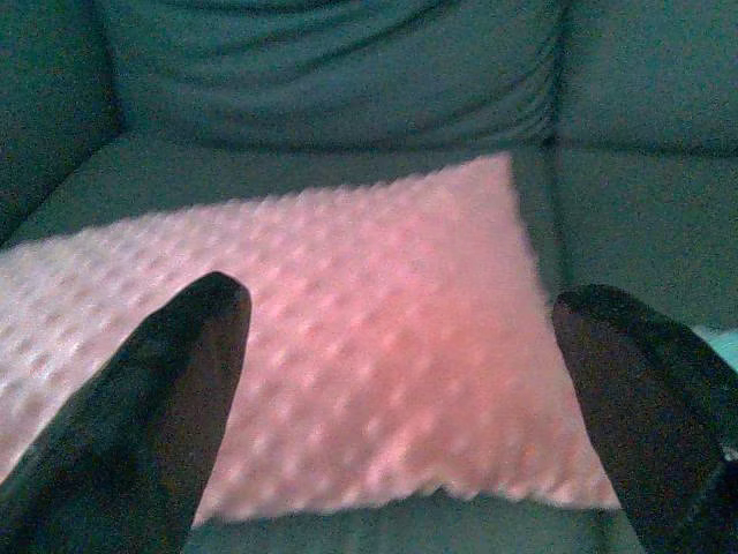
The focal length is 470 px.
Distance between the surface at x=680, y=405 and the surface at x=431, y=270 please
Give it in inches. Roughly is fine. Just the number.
7
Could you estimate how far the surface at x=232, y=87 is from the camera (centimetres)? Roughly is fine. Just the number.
47
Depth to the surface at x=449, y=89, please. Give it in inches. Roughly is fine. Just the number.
18
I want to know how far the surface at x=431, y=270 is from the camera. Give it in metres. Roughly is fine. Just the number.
0.23
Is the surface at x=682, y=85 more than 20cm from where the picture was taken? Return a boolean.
true
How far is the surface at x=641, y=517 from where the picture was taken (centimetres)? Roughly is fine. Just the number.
7
